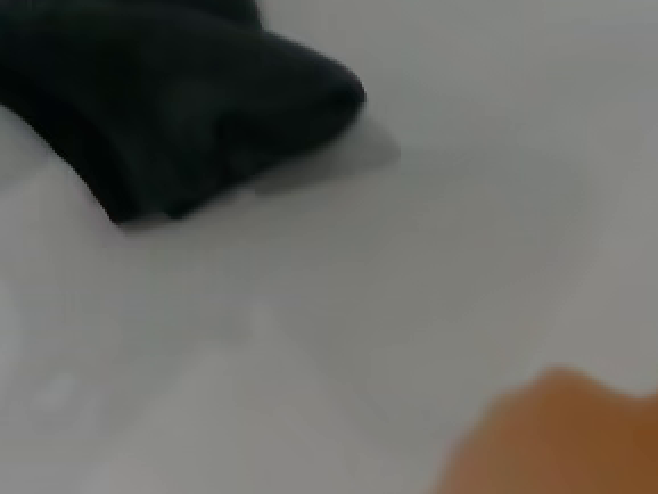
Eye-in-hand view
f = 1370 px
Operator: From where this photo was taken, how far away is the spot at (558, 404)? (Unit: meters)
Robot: 0.337
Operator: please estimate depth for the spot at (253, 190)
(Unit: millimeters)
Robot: 401
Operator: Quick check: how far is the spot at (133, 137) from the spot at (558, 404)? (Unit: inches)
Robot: 5.6
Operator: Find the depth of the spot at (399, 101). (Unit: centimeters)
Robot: 41.8
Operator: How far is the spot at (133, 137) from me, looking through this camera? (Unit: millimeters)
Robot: 392
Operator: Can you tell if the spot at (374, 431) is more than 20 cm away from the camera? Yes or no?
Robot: yes
